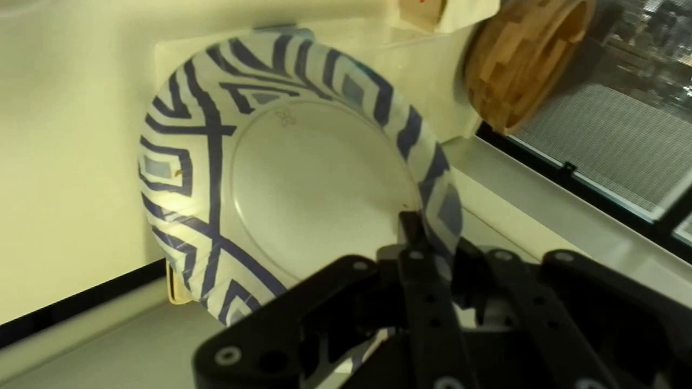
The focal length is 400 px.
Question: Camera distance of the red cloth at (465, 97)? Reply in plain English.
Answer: I'd need a view that shows the red cloth, and this one doesn't.

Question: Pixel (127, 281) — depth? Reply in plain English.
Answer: It's about 501 millimetres away.

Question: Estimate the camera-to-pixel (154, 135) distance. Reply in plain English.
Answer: About 177 millimetres.

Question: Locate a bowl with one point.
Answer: (319, 183)

